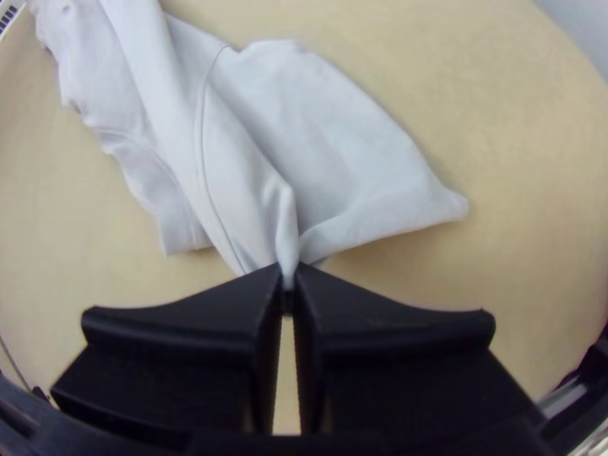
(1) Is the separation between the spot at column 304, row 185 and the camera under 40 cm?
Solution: Yep
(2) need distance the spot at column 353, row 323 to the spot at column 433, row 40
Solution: My estimate is 22.1 cm.
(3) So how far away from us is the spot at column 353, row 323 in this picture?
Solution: Somewhere near 4.7 cm.
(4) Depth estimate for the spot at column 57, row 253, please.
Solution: Estimated at 20.0 cm.
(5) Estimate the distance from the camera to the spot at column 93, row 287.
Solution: About 19.6 cm from the camera.
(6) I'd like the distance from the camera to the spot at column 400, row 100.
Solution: 17.5 cm, roughly.
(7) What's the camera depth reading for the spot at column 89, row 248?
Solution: Close to 19.6 cm.
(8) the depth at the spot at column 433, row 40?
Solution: Roughly 17.2 cm from the viewpoint.
